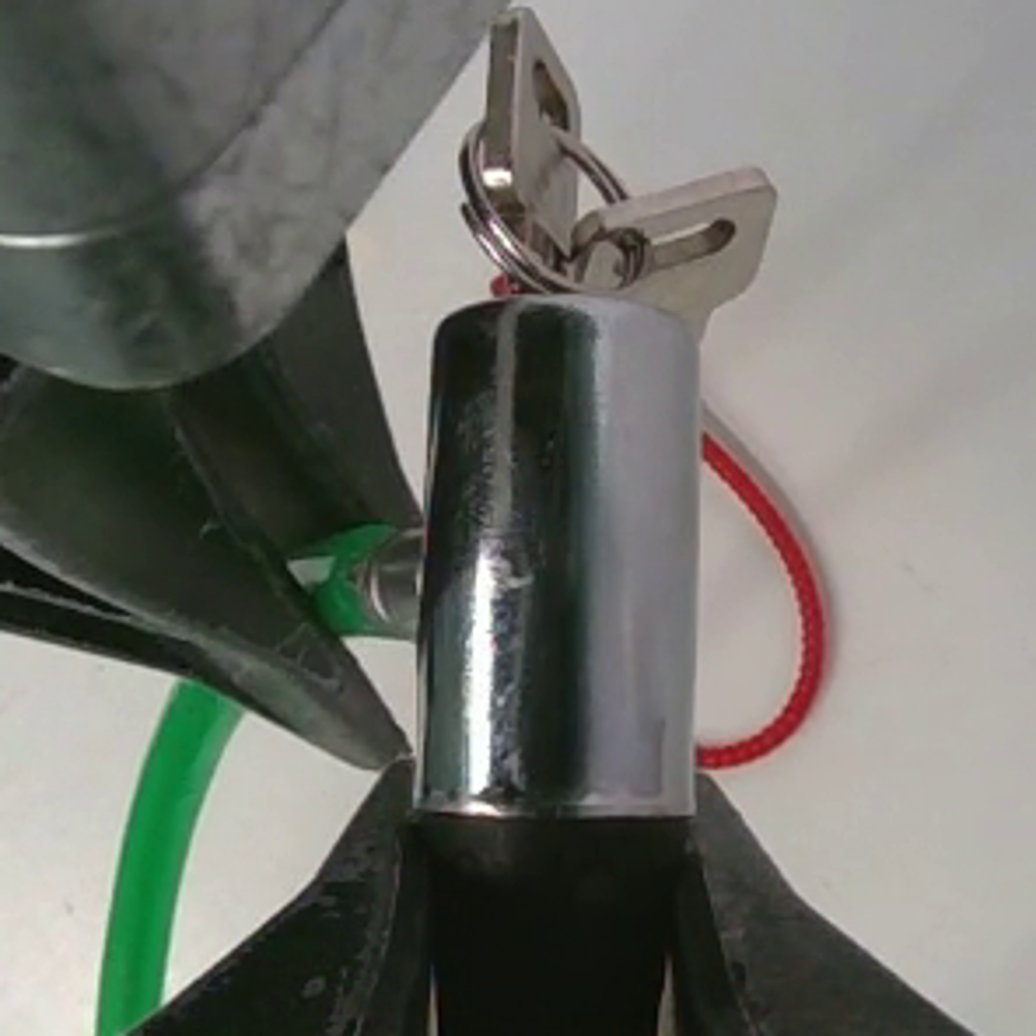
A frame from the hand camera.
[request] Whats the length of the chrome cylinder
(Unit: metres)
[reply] 0.039
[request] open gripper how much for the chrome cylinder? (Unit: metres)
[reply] 0.021
